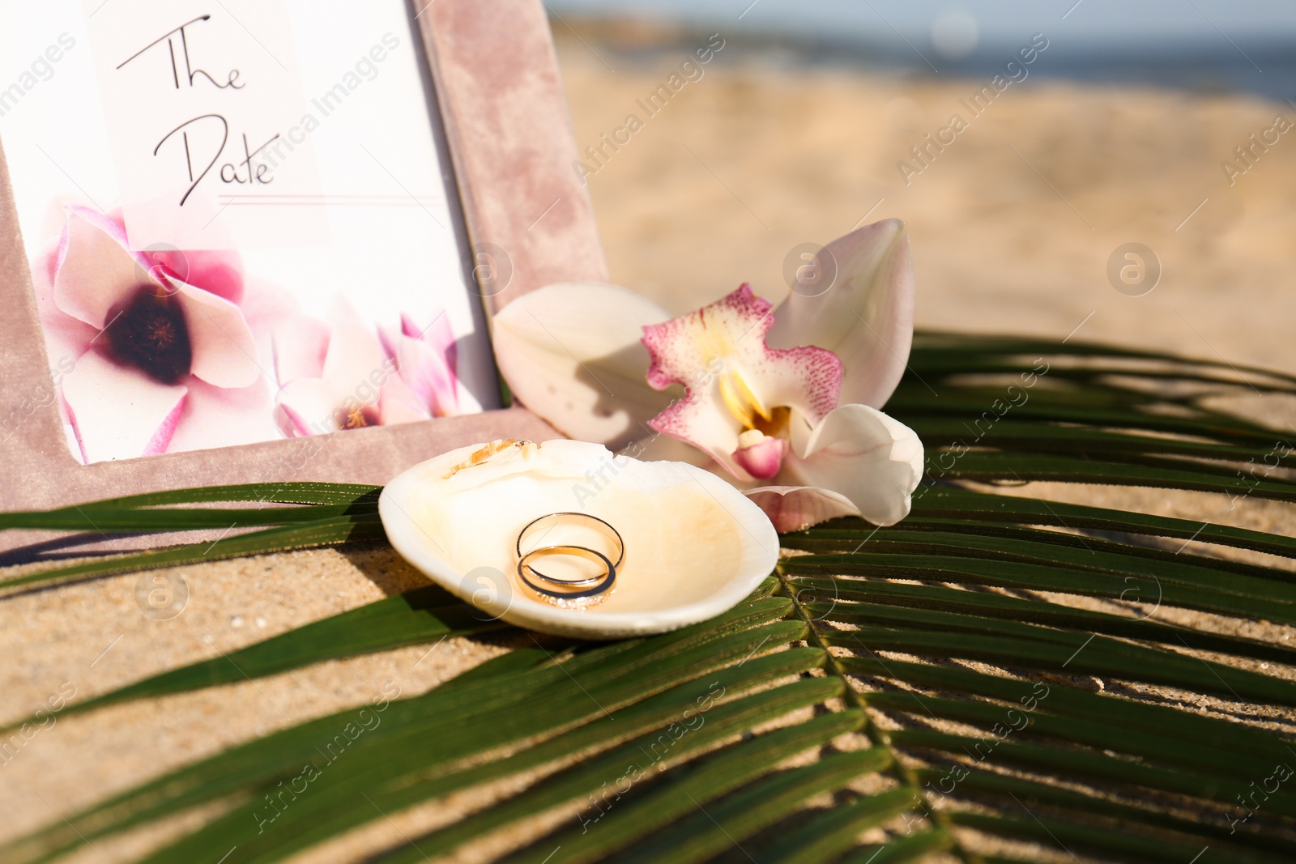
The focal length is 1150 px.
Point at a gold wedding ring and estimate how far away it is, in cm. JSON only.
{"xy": [569, 550], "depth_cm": 22.0}
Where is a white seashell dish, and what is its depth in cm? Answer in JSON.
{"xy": [577, 482], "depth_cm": 23.2}
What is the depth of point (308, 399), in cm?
25.8
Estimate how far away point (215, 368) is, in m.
0.247
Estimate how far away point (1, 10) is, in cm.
23.1
